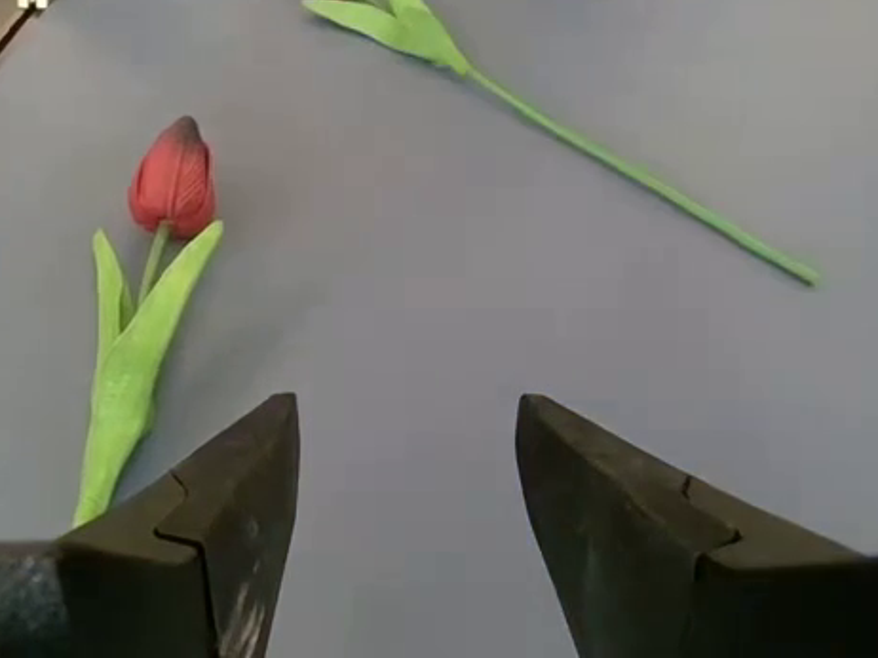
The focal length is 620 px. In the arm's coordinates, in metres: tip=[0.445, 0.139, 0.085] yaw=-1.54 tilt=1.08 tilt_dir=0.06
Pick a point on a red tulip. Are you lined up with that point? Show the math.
Red tulip: at (173, 200)
Spot straight below the gripper: (407, 582)
Error right in the image ~ -0.083 m
Error up in the image ~ 0.134 m
Image right, in the arm's axes = (cos(yaw), sin(yaw)) = (cos(-1.54), sin(-1.54)) = (0.031, -1.000)
Image up, in the arm's axes = (-sin(yaw), cos(yaw)) = (1.000, 0.031)
Move = error right * image right + error up * image up = -0.083 * (0.031, -1.000) + 0.134 * (1.000, 0.031) = (0.131, 0.087) m
Target = tip + move = (0.445, 0.139) + (0.131, 0.087) = (0.576, 0.226) m
Distance to move = sqrt(0.131**2 + 0.087**2) = 0.157 m
Lined up (within 0.02 m)? 0.157 >= 0.02, so no
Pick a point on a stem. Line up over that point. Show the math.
Stem: at (565, 134)
Spot straight below the gripper: (407, 582)
Error right in the image ~ 0.087 m
Error up in the image ~ 0.204 m
Image right, in the arm's axes = (cos(yaw), sin(yaw)) = (cos(-1.54), sin(-1.54)) = (0.031, -1.000)
Image up, in the arm's axes = (-sin(yaw), cos(yaw)) = (1.000, 0.031)
Move = error right * image right + error up * image up = 0.087 * (0.031, -1.000) + 0.204 * (1.000, 0.031) = (0.207, -0.081) m
Target = tip + move = (0.445, 0.139) + (0.207, -0.081) = (0.652, 0.058) m
Distance to move = sqrt(0.207**2 + (-0.081)**2) = 0.222 m
Lined up before the move (within 0.02 m)? 0.222 >= 0.02, so no
